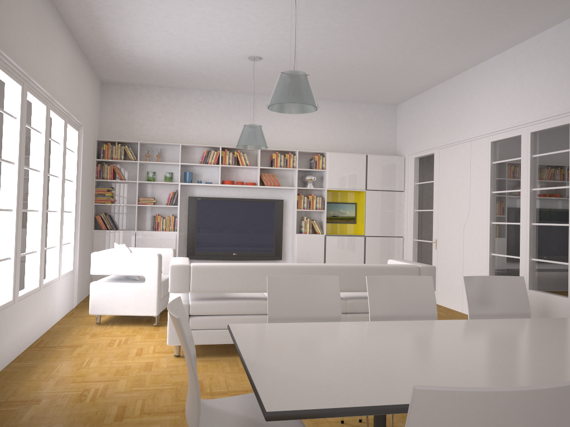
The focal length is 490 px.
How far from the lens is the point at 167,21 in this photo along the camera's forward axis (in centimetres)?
559

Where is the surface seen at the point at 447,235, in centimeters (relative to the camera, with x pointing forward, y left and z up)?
(755, -248, -33)

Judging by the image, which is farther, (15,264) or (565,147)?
(565,147)

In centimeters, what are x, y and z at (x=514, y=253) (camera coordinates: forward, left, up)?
(609, -282, -49)

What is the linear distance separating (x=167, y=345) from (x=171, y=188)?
4.03 metres

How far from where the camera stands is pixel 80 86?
663 centimetres

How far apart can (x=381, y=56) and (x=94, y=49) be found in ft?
12.7

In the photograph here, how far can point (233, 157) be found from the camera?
8.42 metres

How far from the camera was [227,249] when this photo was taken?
857cm

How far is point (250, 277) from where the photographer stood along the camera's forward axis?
4592 mm

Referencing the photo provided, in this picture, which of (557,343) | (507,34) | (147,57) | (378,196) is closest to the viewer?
(557,343)

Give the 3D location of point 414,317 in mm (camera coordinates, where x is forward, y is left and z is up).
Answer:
(3257, -852, -680)

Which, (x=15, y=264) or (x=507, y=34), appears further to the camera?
(x=507, y=34)

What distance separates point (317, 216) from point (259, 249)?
1233 millimetres

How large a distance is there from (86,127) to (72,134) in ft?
2.39

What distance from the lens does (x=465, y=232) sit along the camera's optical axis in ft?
23.2

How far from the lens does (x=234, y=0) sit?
4.99 m

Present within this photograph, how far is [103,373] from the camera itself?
4.02 metres

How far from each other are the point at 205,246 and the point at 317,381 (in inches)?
272

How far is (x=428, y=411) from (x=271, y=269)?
353cm

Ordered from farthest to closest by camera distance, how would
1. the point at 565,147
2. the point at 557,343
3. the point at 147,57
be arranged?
the point at 147,57
the point at 565,147
the point at 557,343

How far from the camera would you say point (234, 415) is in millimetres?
2085

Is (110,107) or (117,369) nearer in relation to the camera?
(117,369)
